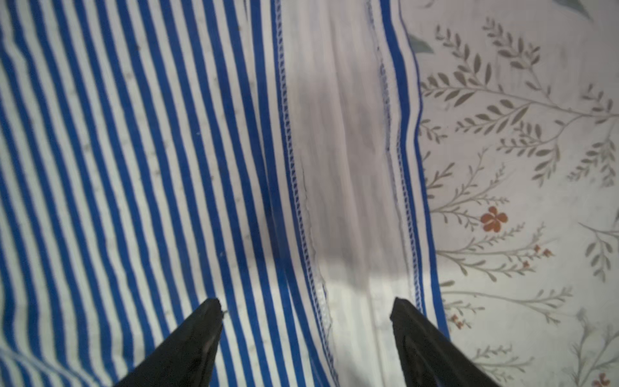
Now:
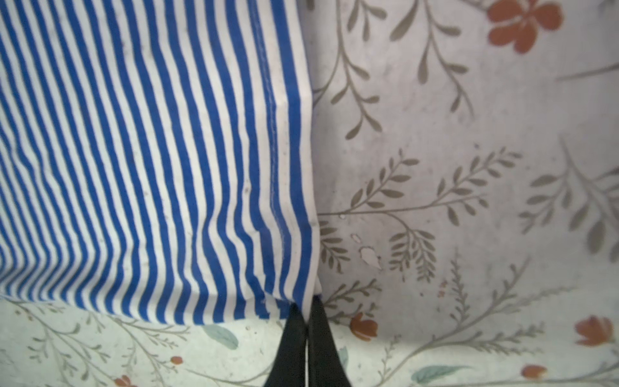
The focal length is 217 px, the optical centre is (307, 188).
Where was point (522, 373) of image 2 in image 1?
out of view
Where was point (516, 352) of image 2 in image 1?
out of view
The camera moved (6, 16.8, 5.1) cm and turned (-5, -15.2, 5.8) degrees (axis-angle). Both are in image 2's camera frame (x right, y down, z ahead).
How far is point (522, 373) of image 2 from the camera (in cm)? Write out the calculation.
Same point in image 1: out of view, so can't triangulate
Depth ≈ 8.6 cm
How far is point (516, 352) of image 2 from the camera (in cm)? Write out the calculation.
Same point in image 1: out of view, so can't triangulate
Depth ≈ 8.5 cm
